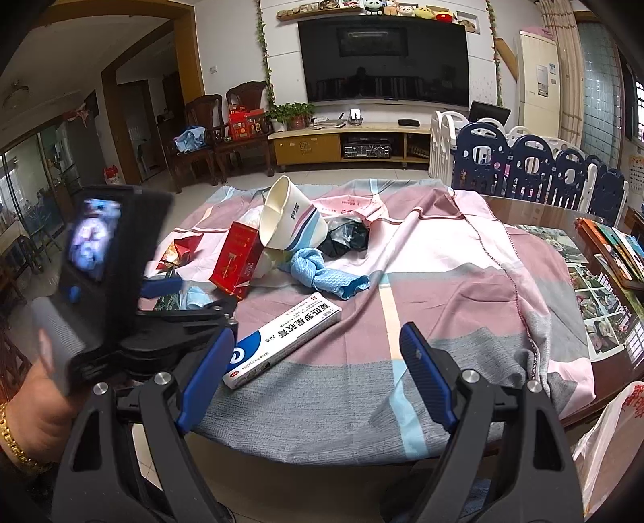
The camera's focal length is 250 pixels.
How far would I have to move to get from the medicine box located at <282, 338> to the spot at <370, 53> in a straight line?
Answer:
Approximately 103.9 inches
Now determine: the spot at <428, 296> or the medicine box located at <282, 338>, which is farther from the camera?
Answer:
The spot at <428, 296>
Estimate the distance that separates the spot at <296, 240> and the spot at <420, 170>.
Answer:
Approximately 84.2 inches
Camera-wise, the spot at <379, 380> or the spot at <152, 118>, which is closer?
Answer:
The spot at <379, 380>
